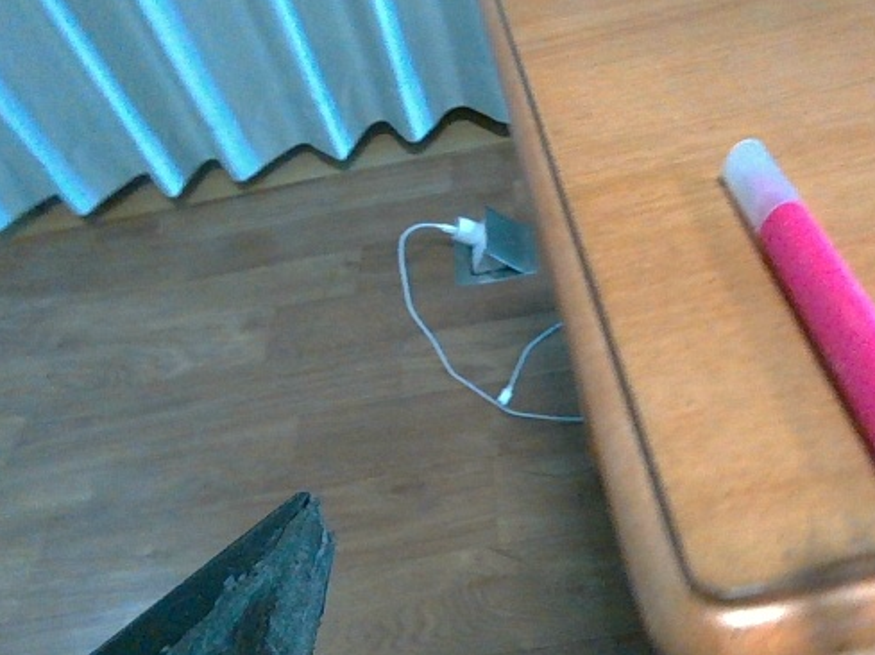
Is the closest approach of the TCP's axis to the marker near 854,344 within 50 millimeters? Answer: no
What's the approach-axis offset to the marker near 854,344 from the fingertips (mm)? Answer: 71 millimeters
